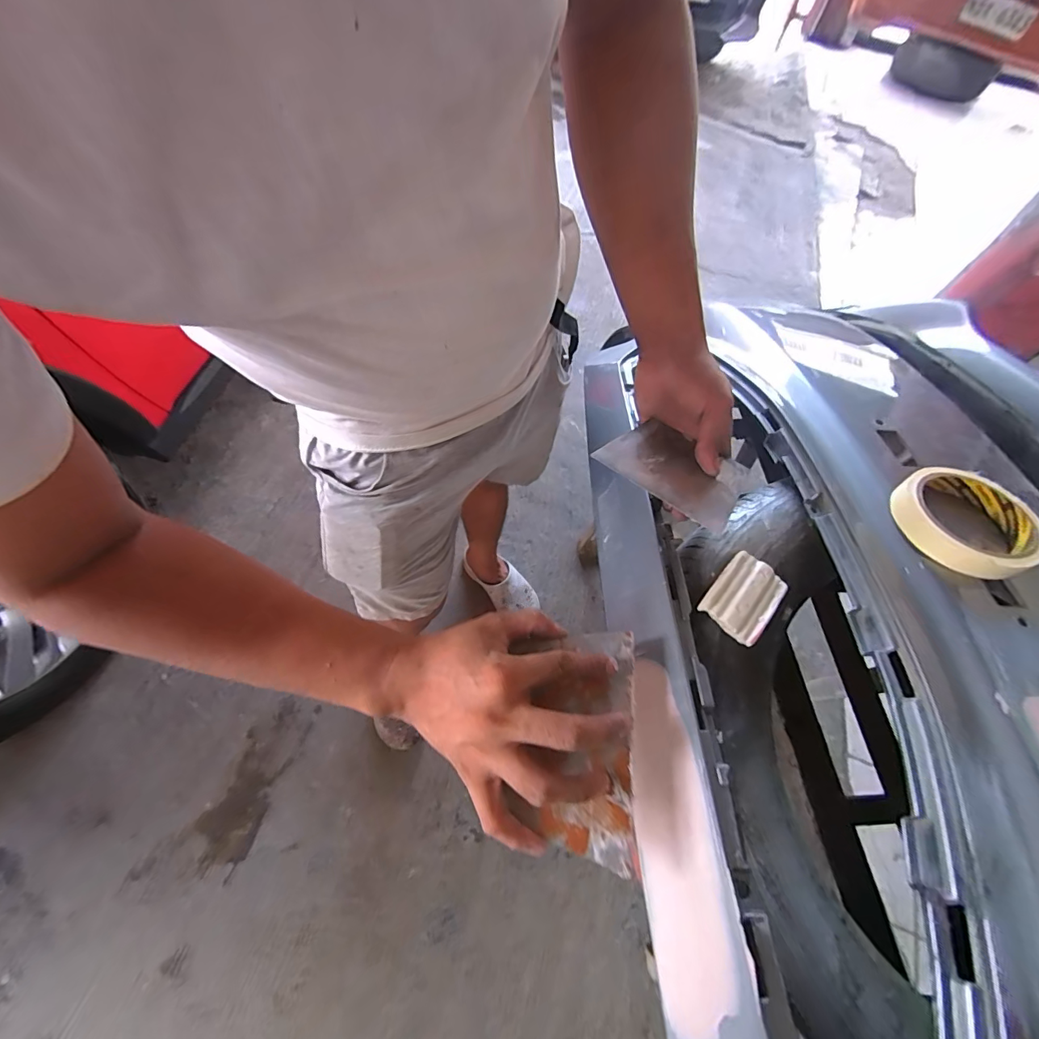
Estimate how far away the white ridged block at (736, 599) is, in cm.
35.9
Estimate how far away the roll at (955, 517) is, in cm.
34.4
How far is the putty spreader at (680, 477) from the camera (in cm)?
38.6
